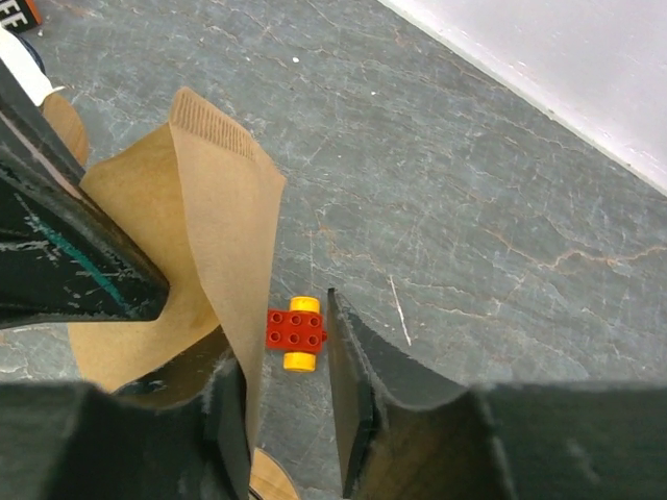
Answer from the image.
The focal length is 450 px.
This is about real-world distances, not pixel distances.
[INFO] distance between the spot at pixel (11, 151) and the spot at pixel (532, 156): 53.9 centimetres
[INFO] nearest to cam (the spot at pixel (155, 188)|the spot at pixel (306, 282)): The spot at pixel (155, 188)
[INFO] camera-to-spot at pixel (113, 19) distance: 50.1 centimetres
